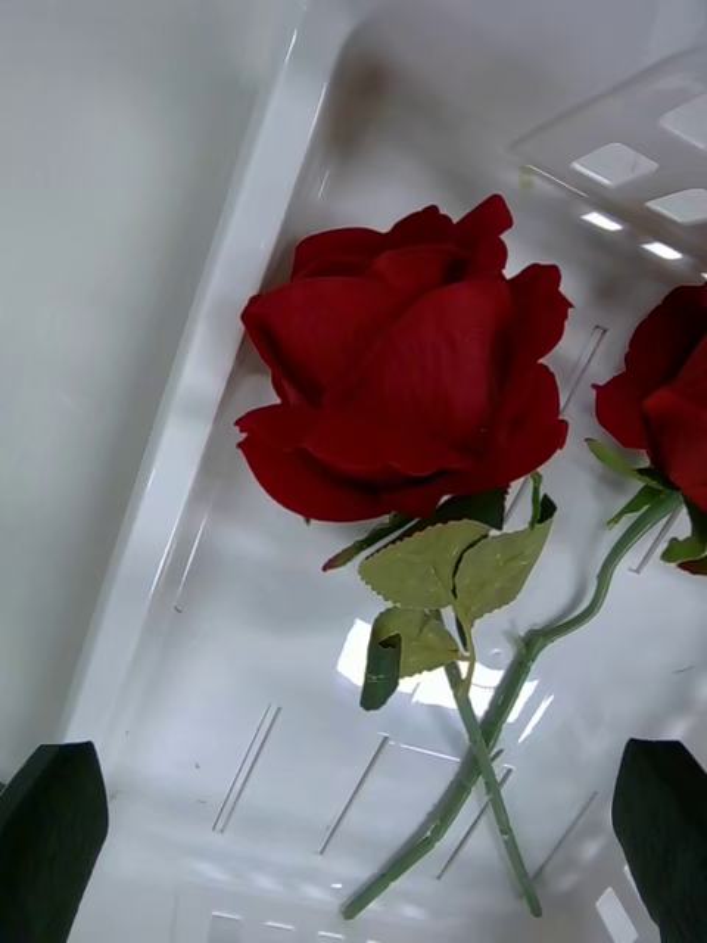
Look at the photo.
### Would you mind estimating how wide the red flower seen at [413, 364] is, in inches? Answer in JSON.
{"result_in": 2.5}

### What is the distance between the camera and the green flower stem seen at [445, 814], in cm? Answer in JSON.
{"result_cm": 25.4}

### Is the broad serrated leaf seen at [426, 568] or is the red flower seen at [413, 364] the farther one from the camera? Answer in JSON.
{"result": "broad serrated leaf"}

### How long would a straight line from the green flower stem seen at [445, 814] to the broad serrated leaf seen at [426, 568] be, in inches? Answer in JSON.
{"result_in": 6.6}

